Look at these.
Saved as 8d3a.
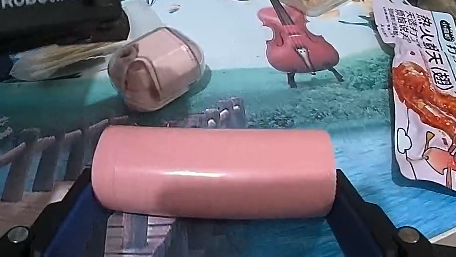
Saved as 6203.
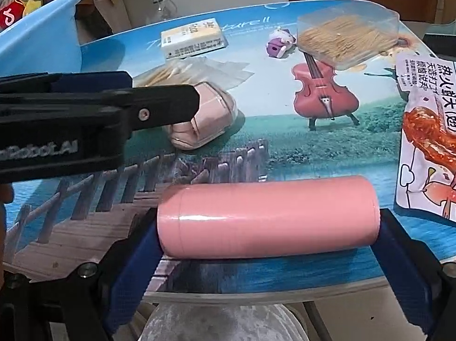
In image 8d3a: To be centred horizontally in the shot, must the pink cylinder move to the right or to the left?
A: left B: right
B

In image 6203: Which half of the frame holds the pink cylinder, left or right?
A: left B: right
B

